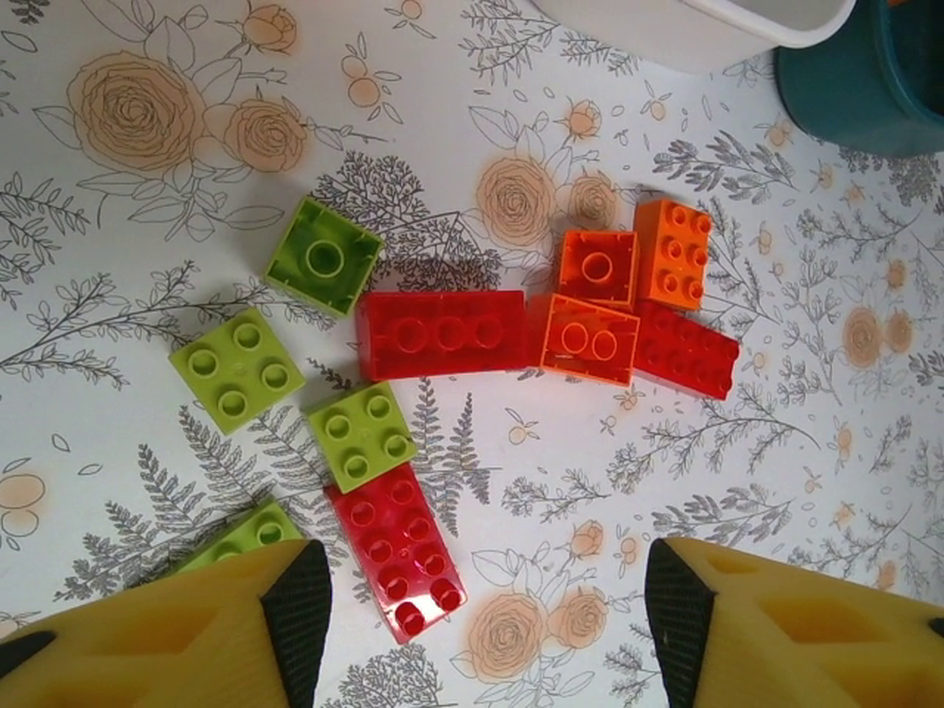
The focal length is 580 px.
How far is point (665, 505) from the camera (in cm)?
29.6
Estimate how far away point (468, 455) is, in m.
0.247
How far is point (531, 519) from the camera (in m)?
0.262
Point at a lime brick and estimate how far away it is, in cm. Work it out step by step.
Location: (238, 368)
Opposite edges: (197, 396), (279, 342)
Span in pixels = √((279 - 197)² + (396 - 342)²) = 98 px
Real span ≈ 3.1 cm
Depth = focal length · real span / span in pixels = 580 · 3.1 / 98 = 18.3 cm
